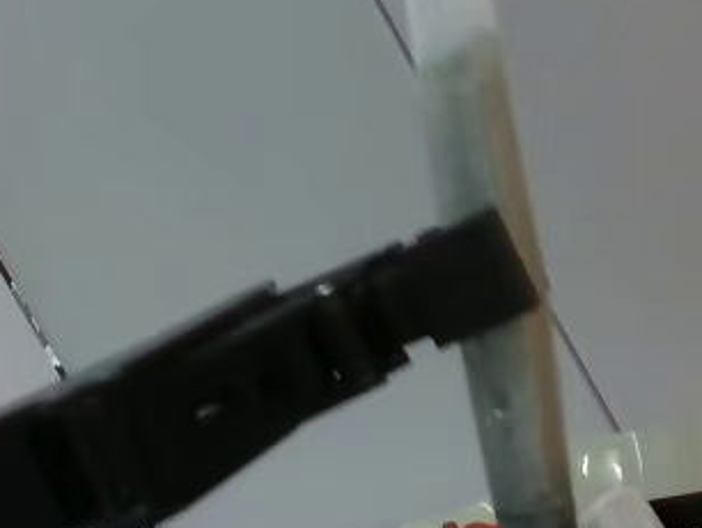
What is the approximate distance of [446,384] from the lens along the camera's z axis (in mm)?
711

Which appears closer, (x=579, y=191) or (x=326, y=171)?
(x=579, y=191)

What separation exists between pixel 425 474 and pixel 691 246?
22.7 centimetres

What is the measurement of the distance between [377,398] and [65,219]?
24.7 centimetres

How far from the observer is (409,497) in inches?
30.22

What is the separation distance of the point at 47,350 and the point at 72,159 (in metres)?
0.170

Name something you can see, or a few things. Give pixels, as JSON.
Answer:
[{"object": "glue", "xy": [505, 435]}]

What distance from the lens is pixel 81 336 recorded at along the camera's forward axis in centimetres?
90.9

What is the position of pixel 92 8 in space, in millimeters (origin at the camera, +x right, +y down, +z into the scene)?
(-143, -142, 759)

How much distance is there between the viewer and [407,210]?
67.7cm

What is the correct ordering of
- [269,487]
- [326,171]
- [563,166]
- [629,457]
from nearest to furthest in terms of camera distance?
1. [629,457]
2. [563,166]
3. [326,171]
4. [269,487]

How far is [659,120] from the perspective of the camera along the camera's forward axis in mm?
570

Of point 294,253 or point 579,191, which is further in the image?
point 294,253

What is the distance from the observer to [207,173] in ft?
2.488

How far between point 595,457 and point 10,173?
0.476 metres

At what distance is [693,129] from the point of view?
0.563m

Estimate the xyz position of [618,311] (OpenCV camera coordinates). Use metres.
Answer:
(0.118, 0.021, 0.626)

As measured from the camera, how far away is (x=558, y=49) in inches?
23.00
